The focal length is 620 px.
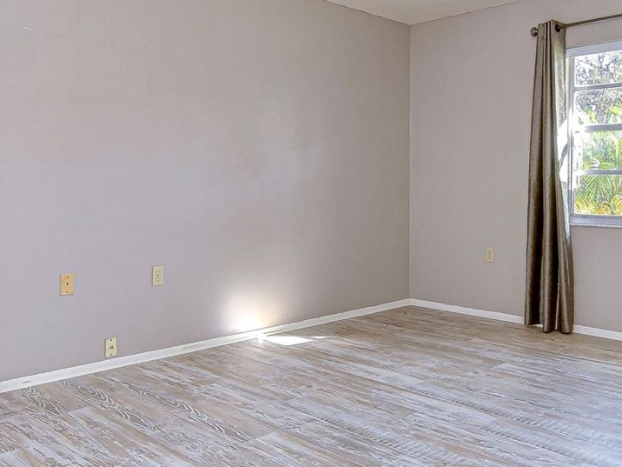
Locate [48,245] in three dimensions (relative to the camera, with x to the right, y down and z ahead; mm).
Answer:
(-1423, 53, 3626)

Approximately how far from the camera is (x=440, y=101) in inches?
211

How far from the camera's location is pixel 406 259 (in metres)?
5.69

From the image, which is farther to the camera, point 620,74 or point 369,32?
point 369,32

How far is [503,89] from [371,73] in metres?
1.15

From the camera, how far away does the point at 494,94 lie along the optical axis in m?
4.92

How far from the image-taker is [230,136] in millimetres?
4372

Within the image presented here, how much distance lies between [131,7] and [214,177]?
1.19 meters

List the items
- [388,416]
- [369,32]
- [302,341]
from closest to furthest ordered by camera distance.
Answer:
[388,416]
[302,341]
[369,32]

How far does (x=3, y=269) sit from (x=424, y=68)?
371 centimetres

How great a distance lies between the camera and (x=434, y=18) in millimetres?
5299

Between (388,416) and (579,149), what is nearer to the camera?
(388,416)

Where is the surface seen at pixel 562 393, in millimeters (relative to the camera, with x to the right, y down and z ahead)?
(1336, 838, 3167)

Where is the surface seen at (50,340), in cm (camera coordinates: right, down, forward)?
(-141, 58, 367)

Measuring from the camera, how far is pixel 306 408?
3111 mm

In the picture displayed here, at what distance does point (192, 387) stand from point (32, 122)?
168cm

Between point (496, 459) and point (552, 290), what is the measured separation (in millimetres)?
2367

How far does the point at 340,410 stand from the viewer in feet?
10.0

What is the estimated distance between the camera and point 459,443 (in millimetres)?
2619

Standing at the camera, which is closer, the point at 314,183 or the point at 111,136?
the point at 111,136

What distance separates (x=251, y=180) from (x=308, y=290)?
1.02 meters

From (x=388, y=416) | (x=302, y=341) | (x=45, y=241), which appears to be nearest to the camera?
(x=388, y=416)

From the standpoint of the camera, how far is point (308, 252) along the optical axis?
490cm
